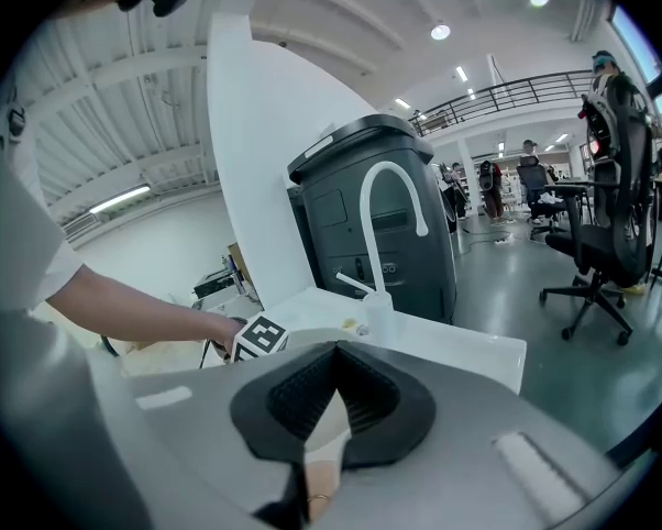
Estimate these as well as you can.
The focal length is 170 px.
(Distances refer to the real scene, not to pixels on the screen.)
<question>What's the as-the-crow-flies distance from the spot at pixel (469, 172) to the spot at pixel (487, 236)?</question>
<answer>2.88 m.</answer>
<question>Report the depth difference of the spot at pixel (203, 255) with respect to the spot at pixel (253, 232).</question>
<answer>2.47 m.</answer>
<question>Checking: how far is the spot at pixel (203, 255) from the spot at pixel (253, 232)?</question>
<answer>3.45 m.</answer>
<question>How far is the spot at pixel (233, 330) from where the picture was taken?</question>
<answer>0.25 m.</answer>
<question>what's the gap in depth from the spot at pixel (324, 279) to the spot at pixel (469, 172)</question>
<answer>2.53 m.</answer>
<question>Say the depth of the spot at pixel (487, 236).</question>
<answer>1.89 m.</answer>
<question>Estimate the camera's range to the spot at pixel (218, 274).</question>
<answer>1.90 m.</answer>
